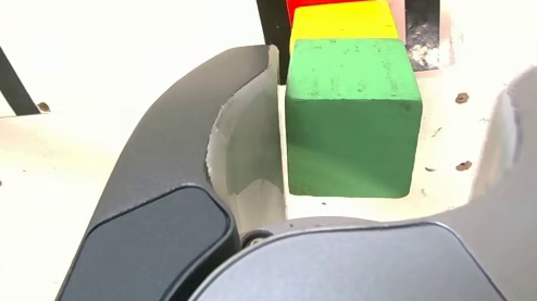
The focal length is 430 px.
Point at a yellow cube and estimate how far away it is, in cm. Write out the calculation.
Position in the image: (366, 19)
Endpoints: (292, 30), (392, 16)
Apparent size = sqrt((392 - 292)^2 + (30 - 16)^2) = 101 px
Physical size ≈ 3.9 cm
Distance = focal length * physical size / apparent size = 430 * 3.9 / 101 = 16.6 cm
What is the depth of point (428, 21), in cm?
23.3
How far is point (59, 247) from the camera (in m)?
0.383
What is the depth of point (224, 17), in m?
0.244
